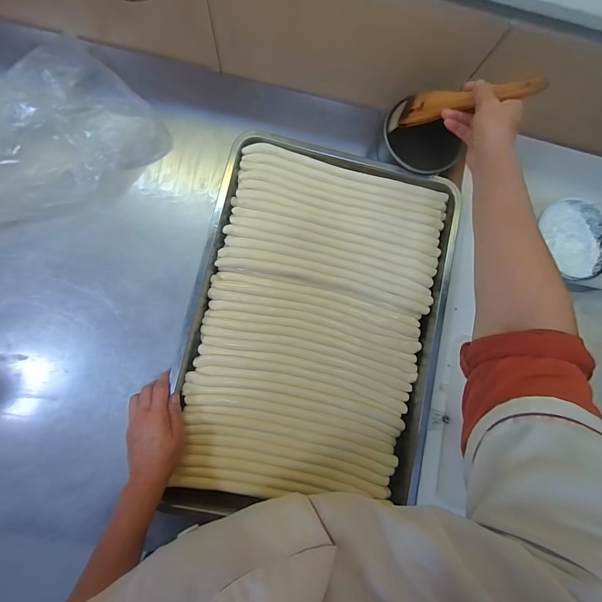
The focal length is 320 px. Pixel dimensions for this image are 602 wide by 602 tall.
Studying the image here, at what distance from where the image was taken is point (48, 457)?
492 mm

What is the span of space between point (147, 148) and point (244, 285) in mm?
287

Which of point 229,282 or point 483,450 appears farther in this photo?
point 229,282

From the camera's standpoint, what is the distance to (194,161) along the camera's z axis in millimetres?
557

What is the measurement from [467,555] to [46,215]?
68.2 centimetres

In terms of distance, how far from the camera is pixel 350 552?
0.752 feet

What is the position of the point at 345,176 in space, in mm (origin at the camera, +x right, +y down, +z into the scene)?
(75, -210, 536)

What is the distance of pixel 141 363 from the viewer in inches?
20.11

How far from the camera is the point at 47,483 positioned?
0.492 m

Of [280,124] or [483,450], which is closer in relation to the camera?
[483,450]

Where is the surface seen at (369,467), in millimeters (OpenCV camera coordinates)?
(106, 258, 494)

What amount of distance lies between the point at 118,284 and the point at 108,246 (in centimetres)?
6.6

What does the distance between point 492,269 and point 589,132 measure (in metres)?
0.625

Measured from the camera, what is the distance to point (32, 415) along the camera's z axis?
49.2cm

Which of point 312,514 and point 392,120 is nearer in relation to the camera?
point 312,514

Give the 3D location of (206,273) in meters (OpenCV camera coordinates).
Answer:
(-0.148, -0.043, 0.499)

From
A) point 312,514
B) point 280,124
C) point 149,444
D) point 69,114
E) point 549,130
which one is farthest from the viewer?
point 549,130

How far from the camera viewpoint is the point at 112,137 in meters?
0.515

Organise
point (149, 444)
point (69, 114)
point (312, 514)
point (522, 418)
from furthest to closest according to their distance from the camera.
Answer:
point (69, 114), point (149, 444), point (312, 514), point (522, 418)

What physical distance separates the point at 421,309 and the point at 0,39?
0.943 m

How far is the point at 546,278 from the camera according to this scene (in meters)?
0.301

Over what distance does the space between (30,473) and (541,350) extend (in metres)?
0.694

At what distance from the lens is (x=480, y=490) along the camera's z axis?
0.225m
